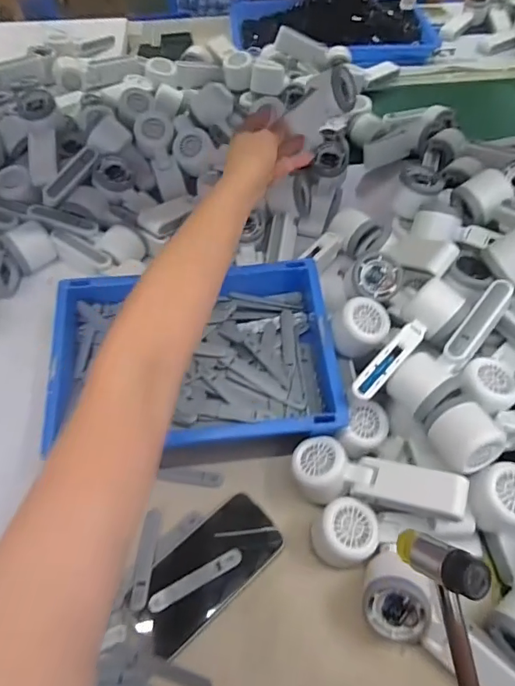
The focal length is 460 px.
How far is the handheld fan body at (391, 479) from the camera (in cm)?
46.2
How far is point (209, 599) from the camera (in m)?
0.458
